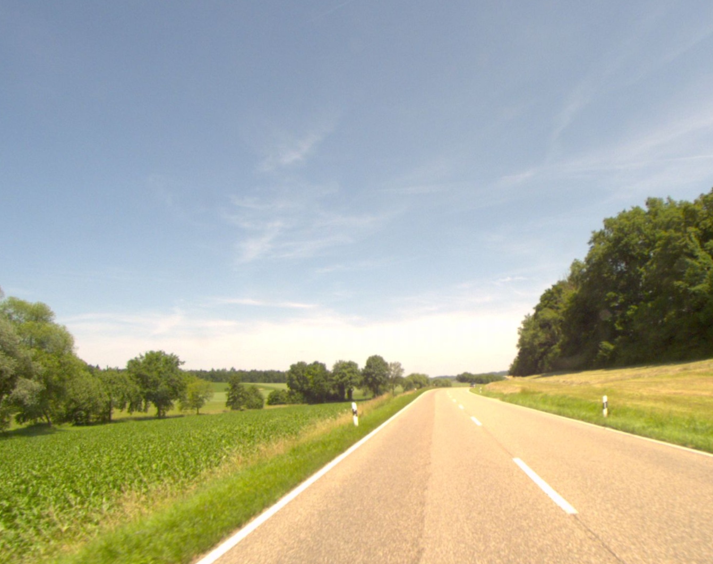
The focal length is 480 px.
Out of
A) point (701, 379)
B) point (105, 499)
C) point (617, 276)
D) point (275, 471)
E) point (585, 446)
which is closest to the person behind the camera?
point (275, 471)

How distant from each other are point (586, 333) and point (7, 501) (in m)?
74.1

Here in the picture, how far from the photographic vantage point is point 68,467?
74.9ft

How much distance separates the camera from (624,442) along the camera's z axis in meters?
10.4

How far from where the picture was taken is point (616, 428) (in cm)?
1262

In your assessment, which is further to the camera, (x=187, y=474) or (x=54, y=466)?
(x=54, y=466)

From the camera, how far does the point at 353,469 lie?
365 inches

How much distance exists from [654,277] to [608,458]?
5530 cm

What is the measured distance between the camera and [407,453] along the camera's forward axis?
10.9m

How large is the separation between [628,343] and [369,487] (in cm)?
6373

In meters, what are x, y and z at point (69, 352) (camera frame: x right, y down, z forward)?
(-40.03, 11.08, 77.52)

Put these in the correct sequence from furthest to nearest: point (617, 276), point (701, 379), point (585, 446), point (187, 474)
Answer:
point (617, 276) → point (701, 379) → point (187, 474) → point (585, 446)

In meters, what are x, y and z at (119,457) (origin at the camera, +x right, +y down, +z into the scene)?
(-11.54, 8.88, 25.30)

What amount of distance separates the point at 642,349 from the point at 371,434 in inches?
2056

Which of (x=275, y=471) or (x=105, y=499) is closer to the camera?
(x=275, y=471)

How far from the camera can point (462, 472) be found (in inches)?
321

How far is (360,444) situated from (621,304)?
63.1 meters

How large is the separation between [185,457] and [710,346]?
47290mm

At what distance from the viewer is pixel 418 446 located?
39.3 feet

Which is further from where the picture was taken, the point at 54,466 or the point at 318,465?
the point at 54,466

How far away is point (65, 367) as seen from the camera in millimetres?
77066

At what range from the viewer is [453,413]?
23.1 meters

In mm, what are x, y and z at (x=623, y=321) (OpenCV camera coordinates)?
(42165, 5732, 70312)
